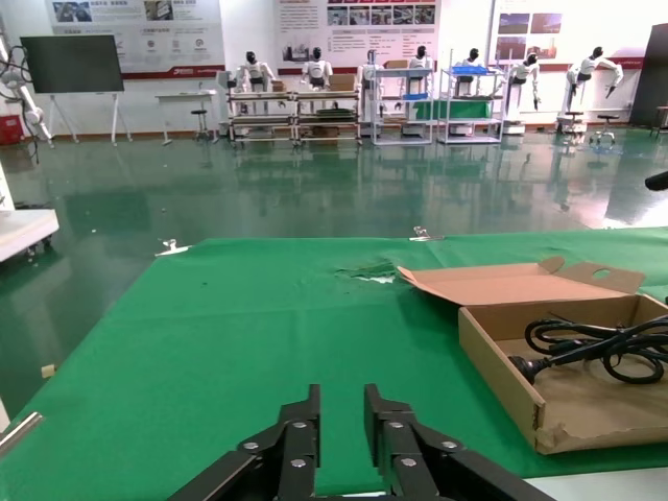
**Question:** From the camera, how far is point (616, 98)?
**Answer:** ~549.5 cm

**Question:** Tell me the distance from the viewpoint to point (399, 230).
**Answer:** ~274.9 cm

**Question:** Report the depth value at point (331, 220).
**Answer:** ~292.0 cm

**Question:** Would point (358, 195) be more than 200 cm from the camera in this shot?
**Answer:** Yep

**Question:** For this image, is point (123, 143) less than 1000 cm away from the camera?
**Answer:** Yep

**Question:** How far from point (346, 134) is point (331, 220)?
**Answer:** ~271.4 cm

